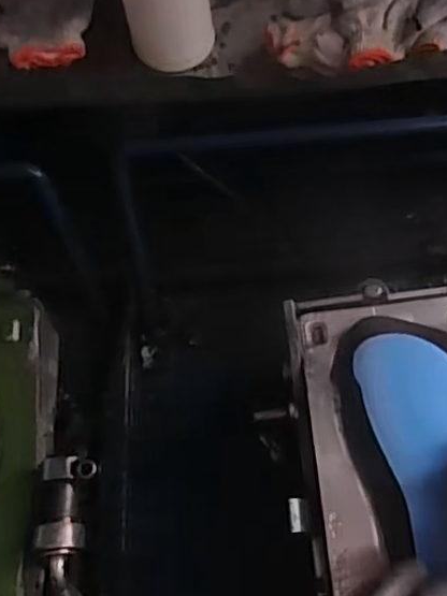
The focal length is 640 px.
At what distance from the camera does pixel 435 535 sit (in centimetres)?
43.1

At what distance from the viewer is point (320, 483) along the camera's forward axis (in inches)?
19.00

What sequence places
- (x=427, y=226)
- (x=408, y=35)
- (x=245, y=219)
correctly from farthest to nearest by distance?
(x=427, y=226)
(x=245, y=219)
(x=408, y=35)

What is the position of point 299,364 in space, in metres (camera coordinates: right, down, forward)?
(0.064, 0.056, 0.540)

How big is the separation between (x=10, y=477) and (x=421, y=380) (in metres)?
0.33

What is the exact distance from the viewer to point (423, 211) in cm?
151.3

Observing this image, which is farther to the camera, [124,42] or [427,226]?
[427,226]

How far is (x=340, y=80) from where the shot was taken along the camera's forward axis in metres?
0.64

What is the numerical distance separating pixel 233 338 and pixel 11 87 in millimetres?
362

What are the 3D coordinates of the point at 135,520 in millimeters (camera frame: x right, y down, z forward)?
(-87, 221, 659)

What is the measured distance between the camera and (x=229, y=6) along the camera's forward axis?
71.6cm

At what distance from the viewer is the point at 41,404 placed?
1.836 ft

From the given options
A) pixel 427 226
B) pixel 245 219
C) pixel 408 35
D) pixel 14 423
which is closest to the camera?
pixel 14 423

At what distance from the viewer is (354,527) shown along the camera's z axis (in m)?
0.47

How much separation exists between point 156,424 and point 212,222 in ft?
0.78

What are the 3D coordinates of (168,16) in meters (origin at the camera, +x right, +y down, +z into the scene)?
(-0.055, -0.282, 0.629)

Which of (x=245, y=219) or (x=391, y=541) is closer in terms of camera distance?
(x=391, y=541)

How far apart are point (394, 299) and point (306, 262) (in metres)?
0.21

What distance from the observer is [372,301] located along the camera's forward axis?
1.905 ft

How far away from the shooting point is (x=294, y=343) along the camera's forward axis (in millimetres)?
552

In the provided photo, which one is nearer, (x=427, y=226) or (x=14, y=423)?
(x=14, y=423)

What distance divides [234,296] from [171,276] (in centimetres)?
7.8

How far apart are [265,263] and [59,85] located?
0.30m
